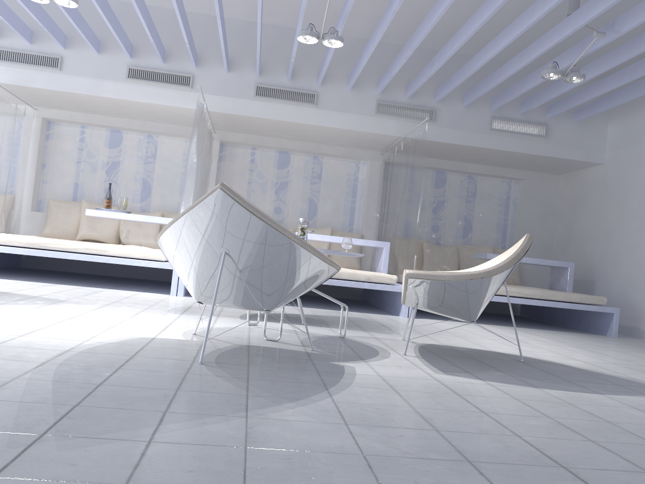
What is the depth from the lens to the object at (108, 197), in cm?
609.5
